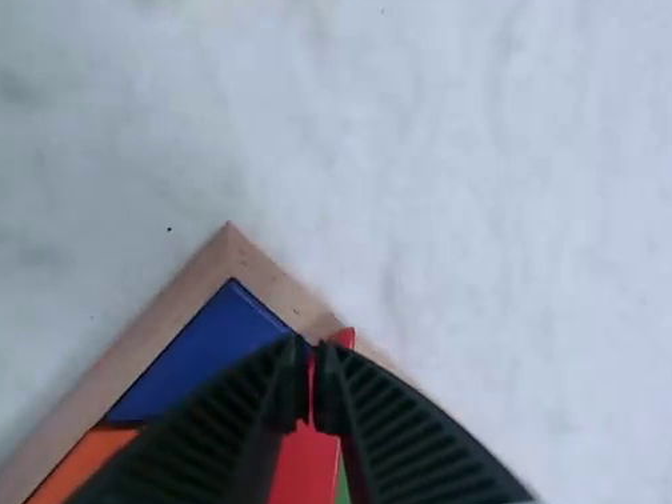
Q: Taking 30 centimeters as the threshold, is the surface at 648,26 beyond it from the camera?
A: No.
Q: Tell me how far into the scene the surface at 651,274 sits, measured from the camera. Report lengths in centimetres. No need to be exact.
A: 17 centimeters.
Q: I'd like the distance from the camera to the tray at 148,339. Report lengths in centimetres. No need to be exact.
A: 16 centimeters.
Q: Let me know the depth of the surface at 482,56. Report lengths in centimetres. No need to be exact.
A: 16 centimeters.
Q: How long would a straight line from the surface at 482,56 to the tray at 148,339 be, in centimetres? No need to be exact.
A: 12 centimeters.
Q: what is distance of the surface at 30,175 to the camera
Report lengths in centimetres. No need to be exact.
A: 16 centimeters.
